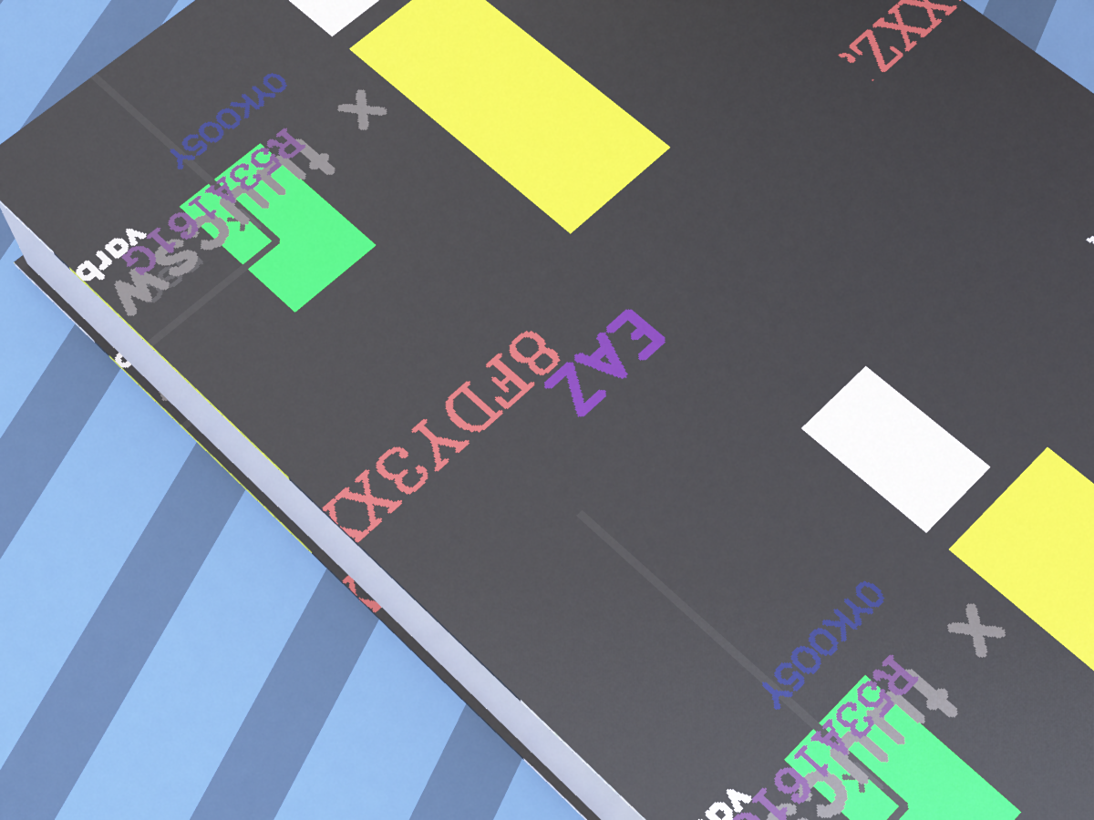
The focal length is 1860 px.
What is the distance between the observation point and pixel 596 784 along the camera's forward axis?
264mm

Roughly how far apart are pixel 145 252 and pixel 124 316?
12mm

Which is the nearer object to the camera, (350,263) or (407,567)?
(407,567)

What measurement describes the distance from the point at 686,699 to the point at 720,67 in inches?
4.24

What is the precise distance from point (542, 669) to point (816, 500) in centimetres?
4.7

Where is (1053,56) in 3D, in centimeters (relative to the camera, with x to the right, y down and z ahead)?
(9.3, -6.5, 34.2)

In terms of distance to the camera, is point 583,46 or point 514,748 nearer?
point 514,748

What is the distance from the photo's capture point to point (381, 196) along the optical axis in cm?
29.4

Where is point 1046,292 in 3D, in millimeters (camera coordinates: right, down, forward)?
(76, -18, 286)

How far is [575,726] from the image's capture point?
255 mm

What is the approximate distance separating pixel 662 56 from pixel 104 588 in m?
0.125

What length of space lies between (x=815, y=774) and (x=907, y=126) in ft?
0.356

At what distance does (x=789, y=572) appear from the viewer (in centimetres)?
26.5

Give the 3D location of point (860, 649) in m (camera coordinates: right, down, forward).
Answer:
(0.044, 0.033, 0.260)

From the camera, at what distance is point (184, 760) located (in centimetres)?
28.3

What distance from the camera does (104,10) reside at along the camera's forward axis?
0.348 meters

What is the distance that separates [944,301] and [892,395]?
0.062 ft

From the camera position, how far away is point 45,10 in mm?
348

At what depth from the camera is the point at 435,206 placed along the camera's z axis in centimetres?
29.3

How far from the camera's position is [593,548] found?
0.267 m
